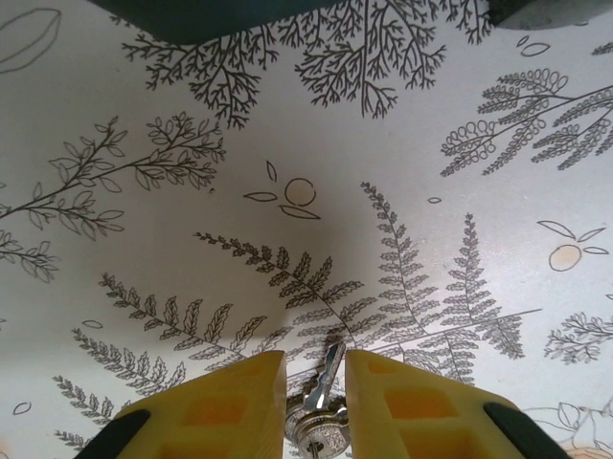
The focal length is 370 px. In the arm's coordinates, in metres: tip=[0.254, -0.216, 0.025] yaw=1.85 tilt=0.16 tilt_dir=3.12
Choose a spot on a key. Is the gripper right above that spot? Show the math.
Key: at (329, 367)
Going straight down, the gripper lands at: (314, 339)
Error right in the picture ≈ 0.005 m
Error up in the picture ≈ -0.010 m
Picture right, in the arm's axes = (cos(yaw), sin(yaw)) = (cos(1.85), sin(1.85)) = (-0.276, 0.961)
Picture up, in the arm's axes = (-sin(yaw), cos(yaw)) = (-0.961, -0.276)
Move = error right · picture right + error up · picture up = 0.005 · (-0.276, 0.961) + (-0.010) · (-0.961, -0.276) = (0.008, 0.008) m
New position = tip + move = (0.254, -0.216) + (0.008, 0.008) = (0.262, -0.208) m
Distance to move = √(0.008² + 0.008²) = 0.011 m
Lined up (within 0.02 m)? 0.011 < 0.02, so yes
